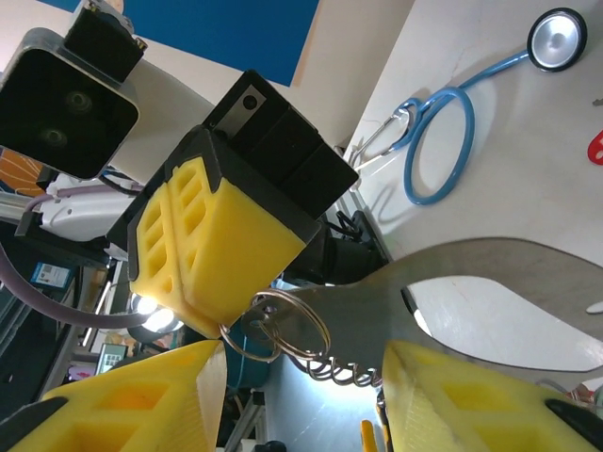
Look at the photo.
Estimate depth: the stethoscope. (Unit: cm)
28.1 centimetres

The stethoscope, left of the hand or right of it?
Right

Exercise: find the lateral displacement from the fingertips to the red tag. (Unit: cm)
Right 20.0 centimetres

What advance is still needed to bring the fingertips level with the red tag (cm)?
18.1 centimetres

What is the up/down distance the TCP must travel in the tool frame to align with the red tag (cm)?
Up 0.7 centimetres

